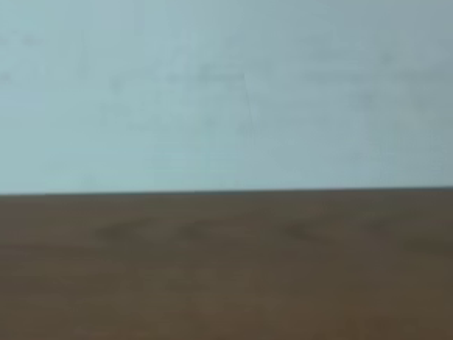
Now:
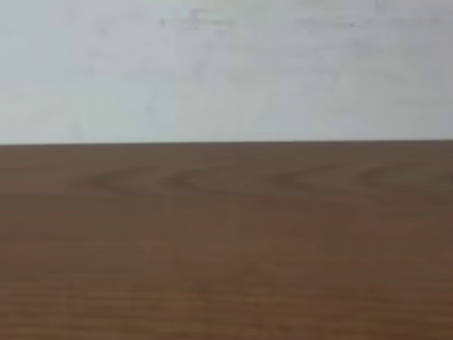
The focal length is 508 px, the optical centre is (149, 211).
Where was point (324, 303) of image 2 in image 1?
out of view
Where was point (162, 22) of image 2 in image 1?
[173, 77]
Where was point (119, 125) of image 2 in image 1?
[131, 175]
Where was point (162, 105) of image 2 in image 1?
[173, 155]
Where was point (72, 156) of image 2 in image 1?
[85, 206]
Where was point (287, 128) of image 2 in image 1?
[296, 177]
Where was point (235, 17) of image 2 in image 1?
[244, 72]
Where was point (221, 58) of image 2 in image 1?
[231, 110]
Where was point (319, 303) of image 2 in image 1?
out of view
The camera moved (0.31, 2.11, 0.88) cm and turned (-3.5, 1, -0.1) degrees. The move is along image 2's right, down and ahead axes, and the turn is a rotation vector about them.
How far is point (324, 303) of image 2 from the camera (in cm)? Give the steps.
In image 1: out of view, so can't triangulate
Depth by eye ≈ 37.3 cm
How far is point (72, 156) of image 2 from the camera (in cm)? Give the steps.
In image 1: (85, 206)
Lens distortion: small
With the camera's turn undone = (85, 206) rotated by (3.5, -1, 0.1) degrees = (76, 175)
Disparity in y = 175 − 156 = 19 px
Pixels from centre = 175 − 211 = -36 px
Depth = (focal length × move down − pixels from centre × move ahead) ÷ disparity = (508 × 2.11 − (-36) × 0.88) ÷ 19 = (1071.88 − (-31.68)) ÷ 19 = 1103.56 ÷ 19 = 58.1 cm
